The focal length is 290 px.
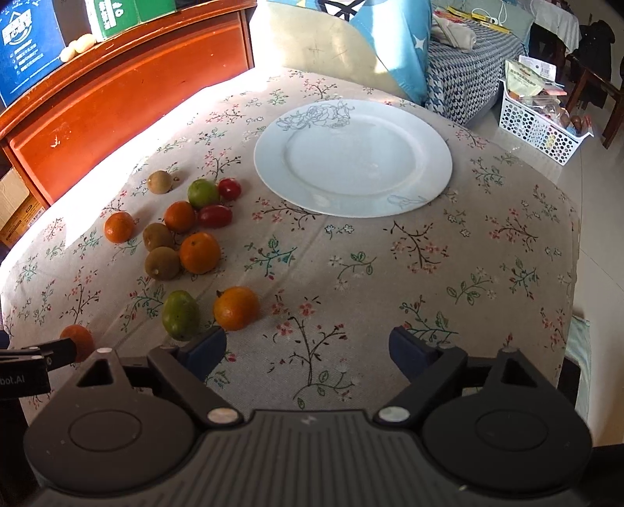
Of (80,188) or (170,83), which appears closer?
(80,188)

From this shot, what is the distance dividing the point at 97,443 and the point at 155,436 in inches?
0.53

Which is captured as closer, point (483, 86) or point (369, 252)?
point (369, 252)

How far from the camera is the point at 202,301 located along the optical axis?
206 millimetres

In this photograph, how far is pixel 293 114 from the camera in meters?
0.318

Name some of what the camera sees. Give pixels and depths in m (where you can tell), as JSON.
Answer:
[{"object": "orange", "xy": [236, 308], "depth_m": 0.174}, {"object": "white basket", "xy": [542, 129]}, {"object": "green fruit", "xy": [180, 315], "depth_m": 0.175}]

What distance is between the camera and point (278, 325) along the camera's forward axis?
19.3cm

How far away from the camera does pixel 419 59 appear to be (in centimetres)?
30.1

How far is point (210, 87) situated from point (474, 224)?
45.6 centimetres

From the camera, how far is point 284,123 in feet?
1.016

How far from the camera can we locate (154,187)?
0.877 feet

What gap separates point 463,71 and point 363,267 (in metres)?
0.600

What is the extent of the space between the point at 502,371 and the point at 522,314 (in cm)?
16.3

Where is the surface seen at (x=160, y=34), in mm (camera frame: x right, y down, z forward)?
(-213, -329, 281)

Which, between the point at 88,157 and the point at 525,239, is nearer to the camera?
the point at 525,239

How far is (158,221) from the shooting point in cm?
26.0

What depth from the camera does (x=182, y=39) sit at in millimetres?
325

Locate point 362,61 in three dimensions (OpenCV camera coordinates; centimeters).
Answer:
(8.0, -29.0, 34.0)
